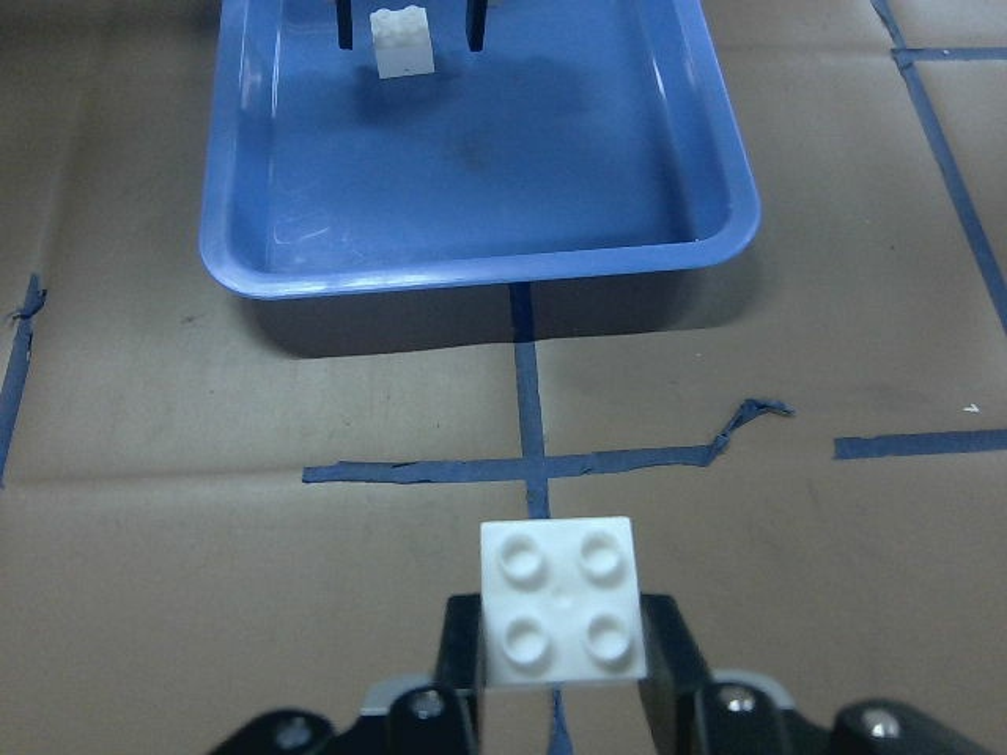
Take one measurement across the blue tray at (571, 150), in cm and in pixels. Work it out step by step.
Real size ≈ 26.3 cm
Opposite edges: (208, 149), (743, 149)
Apparent size = 743 − 208 = 535 px
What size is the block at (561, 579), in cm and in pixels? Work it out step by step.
Real size ≈ 3.1 cm
Opposite edges: (559, 519), (566, 681)
Apparent size = √((566 − 559)² + (681 − 519)²) = 162 px
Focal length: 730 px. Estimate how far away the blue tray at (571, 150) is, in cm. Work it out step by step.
Distance from the camera = focal length × real size ÷ apparent size = 730 × 26.3 ÷ 535 = 35.9 cm
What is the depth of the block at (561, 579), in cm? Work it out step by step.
Distance from the camera = focal length × real size ÷ apparent size = 730 × 3.1 ÷ 162 = 14.0 cm
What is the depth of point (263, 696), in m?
0.28
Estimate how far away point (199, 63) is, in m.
0.43
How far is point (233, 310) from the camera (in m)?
0.36
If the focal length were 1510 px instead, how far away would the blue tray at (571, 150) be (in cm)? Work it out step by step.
Distance from the camera = focal length × real size ÷ apparent size = 1510 × 26.3 ÷ 535 = 74.2 cm
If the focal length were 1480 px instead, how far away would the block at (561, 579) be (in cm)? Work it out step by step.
Distance from the camera = focal length × real size ÷ apparent size = 1480 × 3.1 ÷ 162 = 28.3 cm
